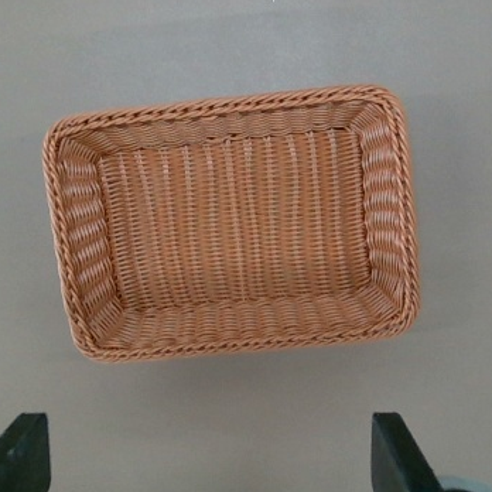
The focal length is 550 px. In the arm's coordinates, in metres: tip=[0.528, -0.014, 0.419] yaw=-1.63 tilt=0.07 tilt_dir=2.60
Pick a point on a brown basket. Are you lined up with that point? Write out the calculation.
Brown basket: pixel (243, 222)
Spot straight below the gripper: (250, 217)
Offset right in the image ≈ -0.007 m
Offset up in the image ≈ -0.005 m
Image right, in the arm's axes = (cos(yaw), sin(yaw)) = (cos(-1.63), sin(-1.63)) = (-0.059, -0.998)
Image up, in the arm's axes = (-sin(yaw), cos(yaw)) = (0.998, -0.059)
Move = offset right × image right + offset up × image up = -0.007 × (-0.059, -0.998) + (-0.005) × (0.998, -0.059) = (-0.005, 0.007) m
New position = tip + move = (0.528, -0.014) + (-0.005, 0.007) = (0.523, -0.007) m
Length of the move = √((-0.005)² + 0.007²) = 0.009 m
Lined up (within 0.02 m)? 0.009 < 0.02, so yes
